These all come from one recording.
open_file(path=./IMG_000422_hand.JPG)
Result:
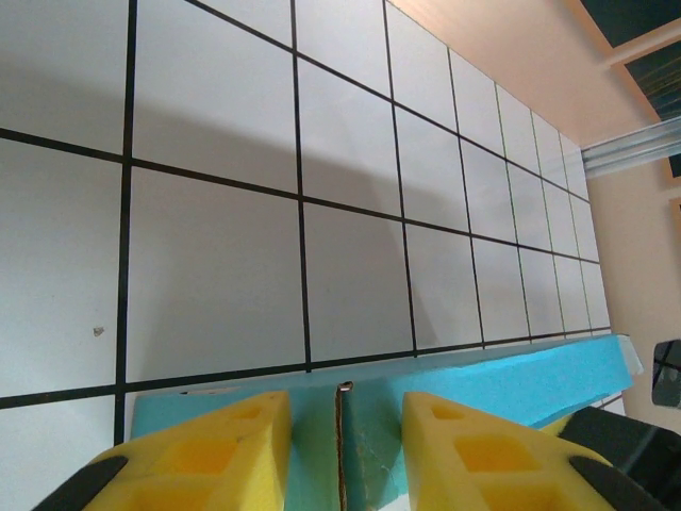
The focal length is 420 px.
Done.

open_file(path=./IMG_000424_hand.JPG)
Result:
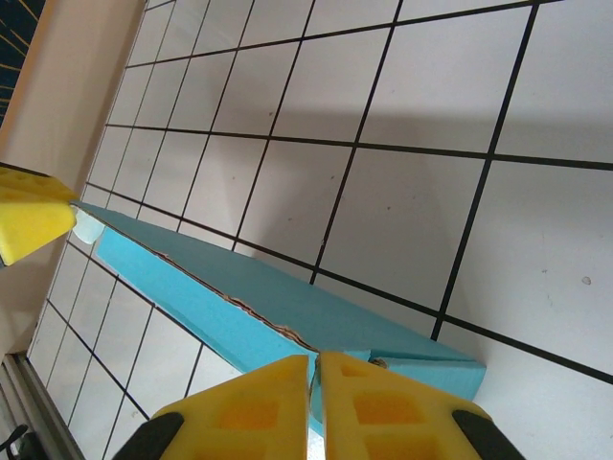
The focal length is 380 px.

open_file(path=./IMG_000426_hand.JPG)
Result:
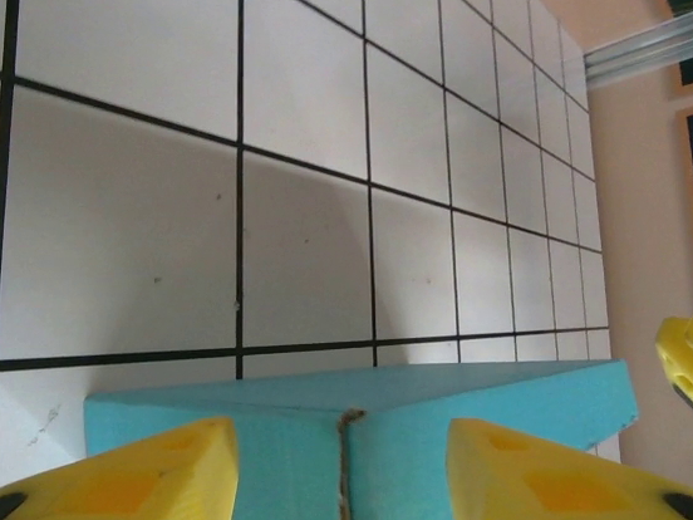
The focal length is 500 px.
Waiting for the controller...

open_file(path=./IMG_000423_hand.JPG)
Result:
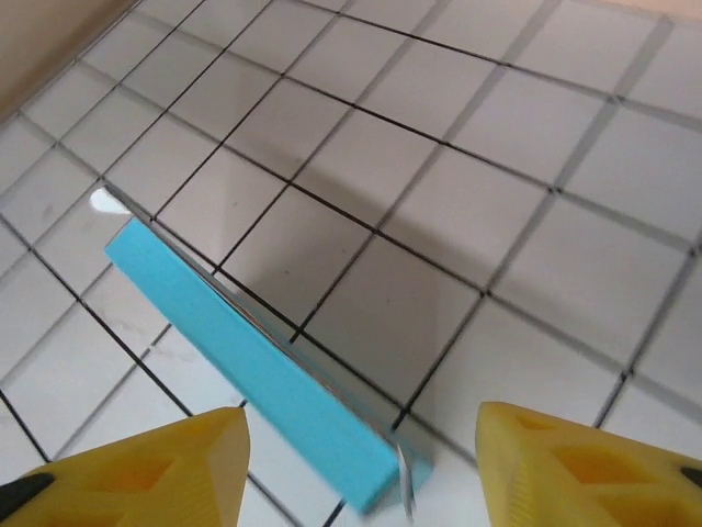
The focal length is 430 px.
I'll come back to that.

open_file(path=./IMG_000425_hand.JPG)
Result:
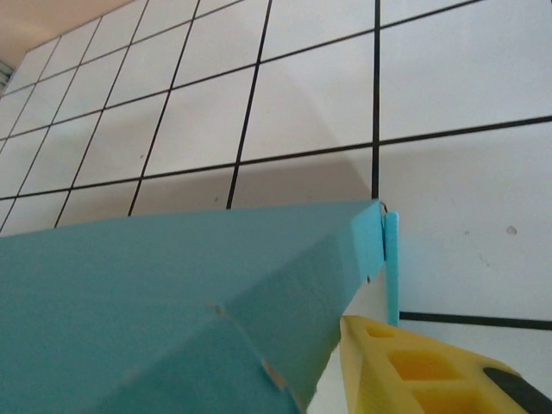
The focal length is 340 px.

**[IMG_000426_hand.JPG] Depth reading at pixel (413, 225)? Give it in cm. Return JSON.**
{"result_cm": 35.0}

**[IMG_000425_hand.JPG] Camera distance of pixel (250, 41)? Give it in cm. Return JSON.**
{"result_cm": 30.8}

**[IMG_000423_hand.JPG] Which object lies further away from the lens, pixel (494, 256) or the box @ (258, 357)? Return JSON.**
{"result": "pixel (494, 256)"}

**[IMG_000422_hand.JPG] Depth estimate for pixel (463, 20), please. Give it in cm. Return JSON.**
{"result_cm": 39.2}

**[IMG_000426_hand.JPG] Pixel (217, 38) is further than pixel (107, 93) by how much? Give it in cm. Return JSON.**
{"result_cm": 4.4}

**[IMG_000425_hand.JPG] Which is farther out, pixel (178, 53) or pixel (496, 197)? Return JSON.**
{"result": "pixel (178, 53)"}

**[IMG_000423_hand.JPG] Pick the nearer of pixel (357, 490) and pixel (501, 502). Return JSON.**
{"result": "pixel (501, 502)"}

